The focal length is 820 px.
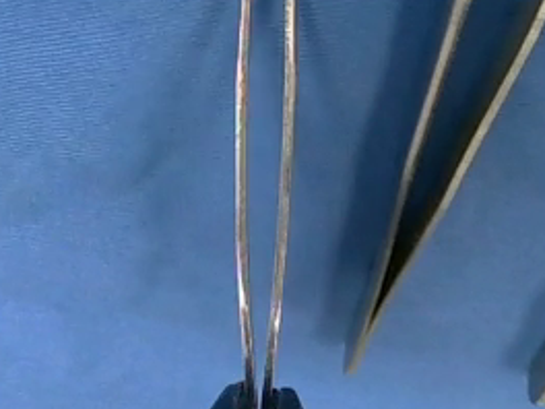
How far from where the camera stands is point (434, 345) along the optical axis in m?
0.16

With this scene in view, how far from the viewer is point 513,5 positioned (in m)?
0.11

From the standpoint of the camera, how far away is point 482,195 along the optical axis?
0.435ft

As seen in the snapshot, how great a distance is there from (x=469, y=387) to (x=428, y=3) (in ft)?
0.30

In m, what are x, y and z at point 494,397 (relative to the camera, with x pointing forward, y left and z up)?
(0.174, -0.049, -0.042)

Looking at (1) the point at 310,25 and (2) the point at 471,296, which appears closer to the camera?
(1) the point at 310,25

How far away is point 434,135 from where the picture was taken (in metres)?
0.12

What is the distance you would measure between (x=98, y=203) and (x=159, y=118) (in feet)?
0.08

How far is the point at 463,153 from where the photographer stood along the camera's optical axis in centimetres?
12.1

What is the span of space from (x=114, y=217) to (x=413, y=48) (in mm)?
62

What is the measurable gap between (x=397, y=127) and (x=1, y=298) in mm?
92

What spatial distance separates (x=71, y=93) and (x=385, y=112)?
4.8 cm

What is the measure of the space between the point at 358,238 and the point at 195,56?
1.72 inches

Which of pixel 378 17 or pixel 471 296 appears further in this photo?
pixel 471 296

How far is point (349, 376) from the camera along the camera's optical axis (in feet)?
0.57

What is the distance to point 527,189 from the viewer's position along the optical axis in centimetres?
13.1

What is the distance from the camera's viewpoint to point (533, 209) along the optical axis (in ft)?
0.44

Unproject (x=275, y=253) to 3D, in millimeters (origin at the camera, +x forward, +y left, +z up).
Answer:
(148, -1, -9)

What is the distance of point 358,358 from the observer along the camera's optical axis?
0.525 feet

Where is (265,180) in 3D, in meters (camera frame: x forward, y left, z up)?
(0.136, 0.001, 0.004)

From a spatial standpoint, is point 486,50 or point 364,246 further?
point 364,246
